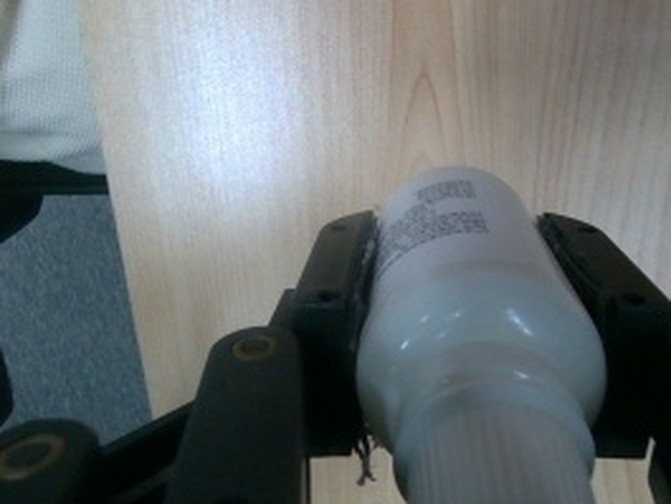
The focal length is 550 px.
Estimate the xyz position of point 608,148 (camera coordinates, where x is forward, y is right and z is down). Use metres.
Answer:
(0.203, 0.107, -0.041)

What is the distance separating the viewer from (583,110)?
0.654 ft

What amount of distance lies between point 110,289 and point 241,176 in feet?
2.558

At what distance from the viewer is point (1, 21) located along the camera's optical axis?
0.247 m

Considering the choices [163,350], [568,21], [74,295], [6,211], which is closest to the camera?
[568,21]

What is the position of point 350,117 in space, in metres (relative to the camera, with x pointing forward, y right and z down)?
(0.210, 0.006, -0.051)

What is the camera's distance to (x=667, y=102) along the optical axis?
0.194m

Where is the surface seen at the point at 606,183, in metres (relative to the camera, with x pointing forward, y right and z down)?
(0.207, 0.108, -0.027)

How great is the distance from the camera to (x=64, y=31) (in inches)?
9.79

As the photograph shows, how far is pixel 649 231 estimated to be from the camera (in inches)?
8.34

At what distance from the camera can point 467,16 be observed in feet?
0.634

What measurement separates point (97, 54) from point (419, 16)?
0.120 m

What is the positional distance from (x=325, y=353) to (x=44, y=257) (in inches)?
37.60

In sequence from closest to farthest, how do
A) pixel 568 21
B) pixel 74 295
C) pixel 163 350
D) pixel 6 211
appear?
1. pixel 568 21
2. pixel 163 350
3. pixel 6 211
4. pixel 74 295

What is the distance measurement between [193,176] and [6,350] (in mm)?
921

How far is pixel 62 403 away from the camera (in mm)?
1012

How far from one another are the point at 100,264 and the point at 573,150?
0.848 m

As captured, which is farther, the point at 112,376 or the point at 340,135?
the point at 112,376

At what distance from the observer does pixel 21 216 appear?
47.6 centimetres

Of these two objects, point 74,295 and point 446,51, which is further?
point 74,295

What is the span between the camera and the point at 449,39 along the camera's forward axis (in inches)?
7.74

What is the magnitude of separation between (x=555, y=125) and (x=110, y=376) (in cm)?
94.3

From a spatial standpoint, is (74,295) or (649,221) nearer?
(649,221)
